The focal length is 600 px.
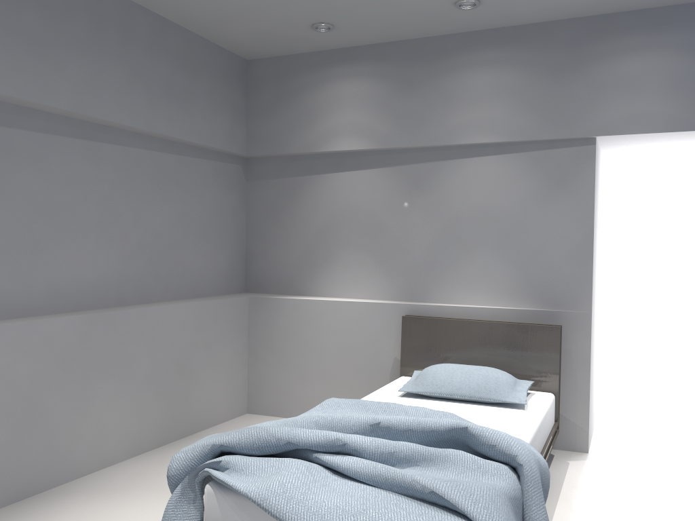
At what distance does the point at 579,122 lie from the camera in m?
3.78

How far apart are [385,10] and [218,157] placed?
5.51 ft

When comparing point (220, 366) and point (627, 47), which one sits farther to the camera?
point (220, 366)

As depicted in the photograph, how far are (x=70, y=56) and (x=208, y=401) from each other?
7.77 ft

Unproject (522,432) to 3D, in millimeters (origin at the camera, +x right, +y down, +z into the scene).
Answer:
(831, 818, 2862)

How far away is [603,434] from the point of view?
166 inches

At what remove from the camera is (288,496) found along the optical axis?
6.50 ft

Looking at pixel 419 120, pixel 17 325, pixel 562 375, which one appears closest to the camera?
pixel 17 325

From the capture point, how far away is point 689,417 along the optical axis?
4.67 m

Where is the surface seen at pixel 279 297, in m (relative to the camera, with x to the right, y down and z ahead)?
(-0.51, 0.28, 4.54)

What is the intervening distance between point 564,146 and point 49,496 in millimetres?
3579

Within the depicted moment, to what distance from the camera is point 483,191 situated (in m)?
4.08

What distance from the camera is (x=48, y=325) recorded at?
10.3 feet

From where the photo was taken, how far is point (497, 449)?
7.54 feet

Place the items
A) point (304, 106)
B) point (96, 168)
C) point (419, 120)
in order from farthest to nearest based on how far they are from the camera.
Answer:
point (304, 106)
point (419, 120)
point (96, 168)

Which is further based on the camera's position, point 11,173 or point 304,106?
point 304,106

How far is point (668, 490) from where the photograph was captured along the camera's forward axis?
3.26 meters

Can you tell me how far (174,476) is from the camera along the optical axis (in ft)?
7.58

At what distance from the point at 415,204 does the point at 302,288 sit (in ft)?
3.68

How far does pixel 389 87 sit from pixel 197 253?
183 centimetres

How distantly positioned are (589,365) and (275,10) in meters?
2.97

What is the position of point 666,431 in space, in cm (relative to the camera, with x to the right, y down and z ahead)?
(229, 122, 431)

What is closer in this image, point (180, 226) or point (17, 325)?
point (17, 325)
